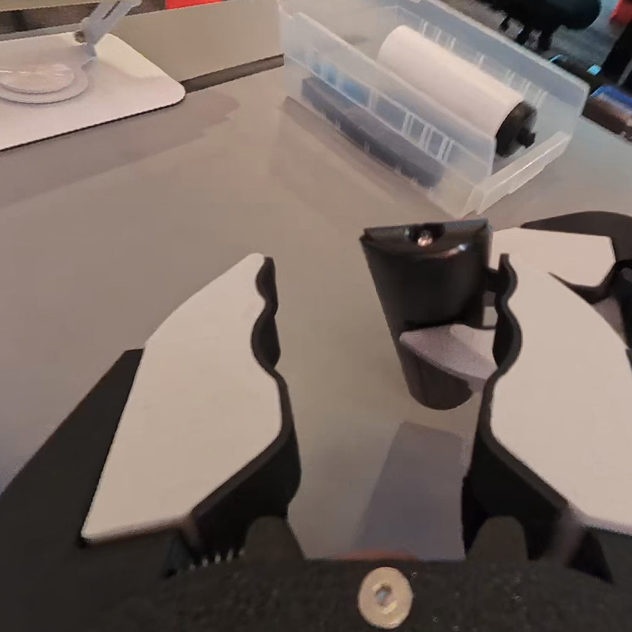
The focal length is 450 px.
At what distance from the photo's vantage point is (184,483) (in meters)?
0.070

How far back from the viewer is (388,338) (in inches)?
13.48

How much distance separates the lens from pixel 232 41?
1.937 feet

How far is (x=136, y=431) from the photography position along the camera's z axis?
0.080 metres

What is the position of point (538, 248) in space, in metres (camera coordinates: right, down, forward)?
(0.096, -0.029, 0.176)

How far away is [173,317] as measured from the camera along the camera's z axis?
0.344 feet

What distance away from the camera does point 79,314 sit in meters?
0.331

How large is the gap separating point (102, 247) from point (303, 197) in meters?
0.170

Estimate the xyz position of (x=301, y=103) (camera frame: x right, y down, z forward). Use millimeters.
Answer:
(-13, -253, 519)

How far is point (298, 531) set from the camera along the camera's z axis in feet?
0.857

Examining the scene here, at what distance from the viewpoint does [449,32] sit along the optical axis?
0.520m

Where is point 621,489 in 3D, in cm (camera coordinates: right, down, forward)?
(4.4, 2.5, 5.9)

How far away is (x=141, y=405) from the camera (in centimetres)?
8.4

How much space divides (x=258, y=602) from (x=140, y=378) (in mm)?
50
